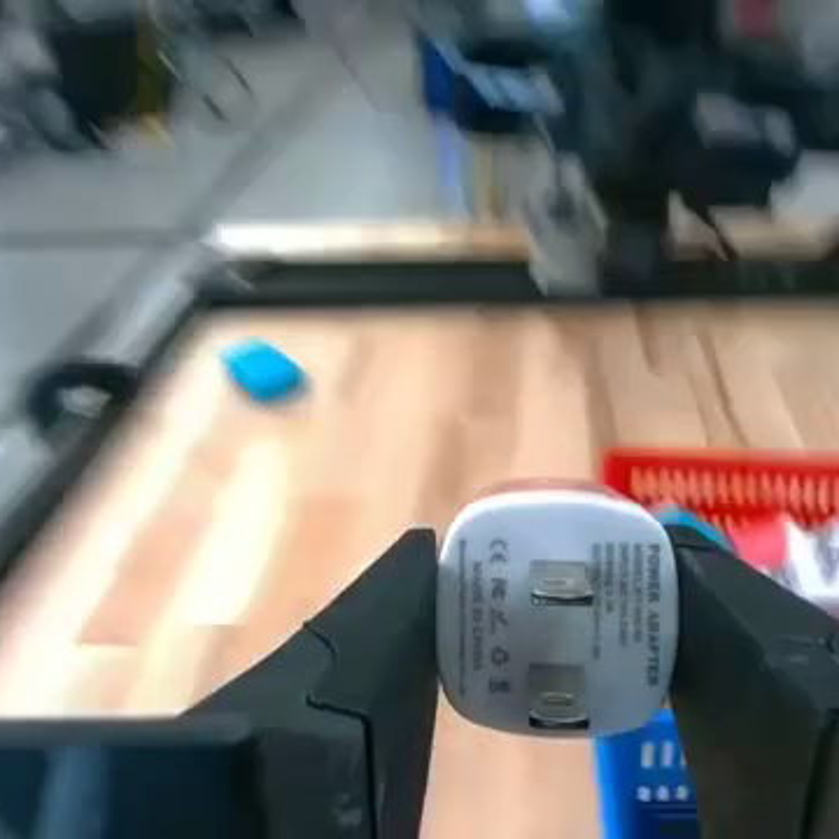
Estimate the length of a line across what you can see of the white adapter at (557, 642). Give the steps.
Actual size ≈ 3.0 cm
Opposite edges: (557, 488), (557, 735)
Size in pixels = 735 − 488 = 247 px
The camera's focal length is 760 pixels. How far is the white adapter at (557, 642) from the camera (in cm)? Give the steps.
Depth = focal length × actual size / size in pixels = 760 × 3.0 / 247 = 9.2 cm
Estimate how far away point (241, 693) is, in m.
0.06
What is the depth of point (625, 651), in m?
0.09
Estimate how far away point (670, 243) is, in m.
0.65
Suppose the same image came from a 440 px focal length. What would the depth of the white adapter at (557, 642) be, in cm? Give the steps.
Depth = focal length × actual size / size in pixels = 440 × 3.0 / 247 = 5.3 cm
